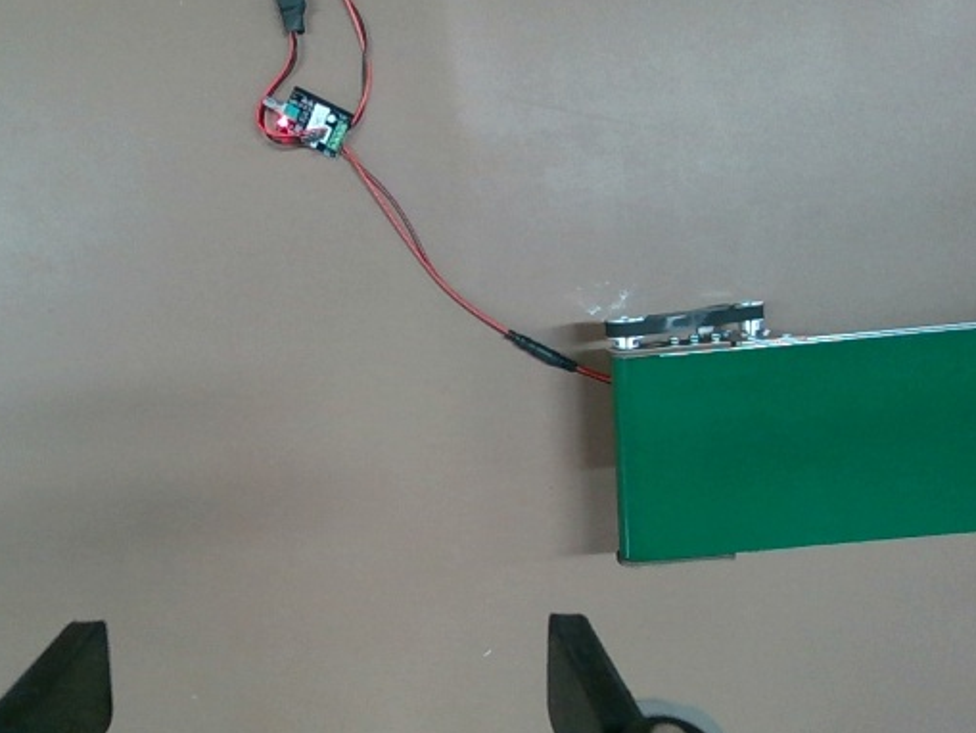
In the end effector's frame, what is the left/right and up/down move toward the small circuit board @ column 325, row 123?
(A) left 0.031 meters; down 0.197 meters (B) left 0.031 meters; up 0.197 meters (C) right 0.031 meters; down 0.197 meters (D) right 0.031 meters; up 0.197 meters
B
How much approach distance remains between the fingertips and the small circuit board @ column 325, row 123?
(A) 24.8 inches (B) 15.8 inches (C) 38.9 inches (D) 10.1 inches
B
